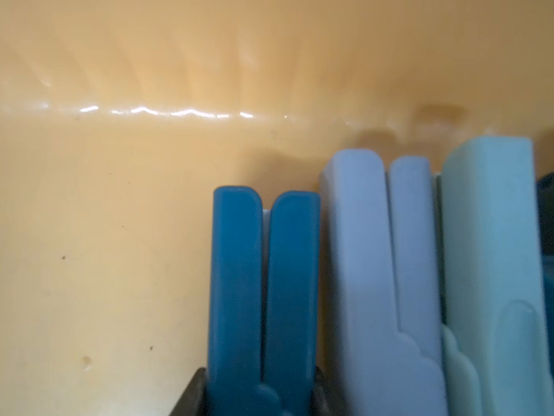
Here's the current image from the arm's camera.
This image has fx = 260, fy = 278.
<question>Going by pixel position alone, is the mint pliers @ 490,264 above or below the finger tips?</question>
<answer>In the photo, the mint pliers @ 490,264 is above the finger tips.</answer>
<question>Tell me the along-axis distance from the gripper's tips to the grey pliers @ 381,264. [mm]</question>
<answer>Approx. 7 mm.</answer>
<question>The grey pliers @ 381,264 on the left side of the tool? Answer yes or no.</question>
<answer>no</answer>
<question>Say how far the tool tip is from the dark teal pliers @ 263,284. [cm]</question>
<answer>The fingertips are 3.8 cm from the dark teal pliers @ 263,284.</answer>
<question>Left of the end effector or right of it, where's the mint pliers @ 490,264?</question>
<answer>Right!</answer>
